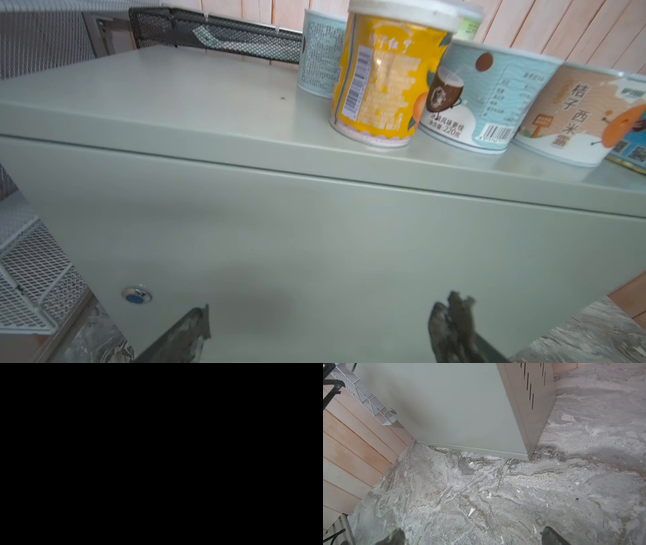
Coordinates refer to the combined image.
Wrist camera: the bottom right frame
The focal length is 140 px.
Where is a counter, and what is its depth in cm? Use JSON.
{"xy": [442, 396], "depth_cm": 29.9}
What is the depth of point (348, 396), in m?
0.601
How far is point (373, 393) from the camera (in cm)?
51.6
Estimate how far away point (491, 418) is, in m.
0.266
